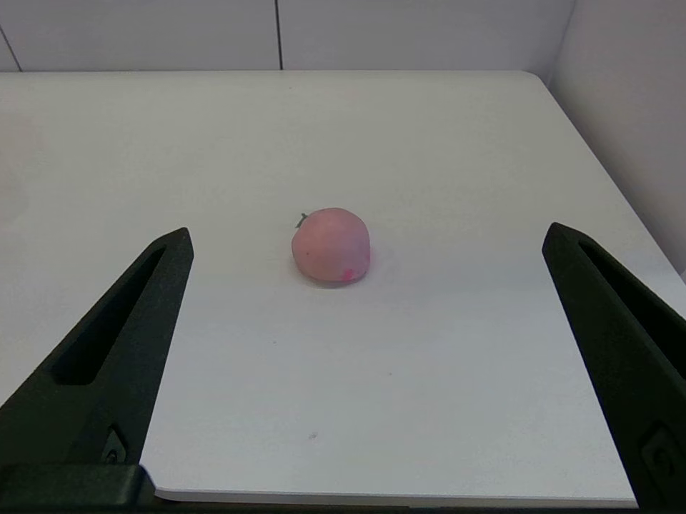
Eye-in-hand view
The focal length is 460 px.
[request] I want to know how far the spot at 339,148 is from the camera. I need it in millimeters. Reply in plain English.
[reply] Its depth is about 497 mm.
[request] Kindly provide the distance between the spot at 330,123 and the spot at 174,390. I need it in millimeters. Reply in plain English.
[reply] Approximately 362 mm.
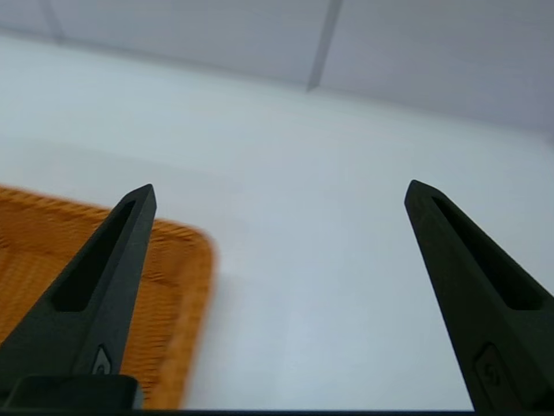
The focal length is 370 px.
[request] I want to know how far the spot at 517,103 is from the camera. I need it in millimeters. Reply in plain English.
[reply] Its depth is about 534 mm.
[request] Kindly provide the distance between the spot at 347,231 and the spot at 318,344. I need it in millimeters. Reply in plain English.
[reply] Approximately 142 mm.
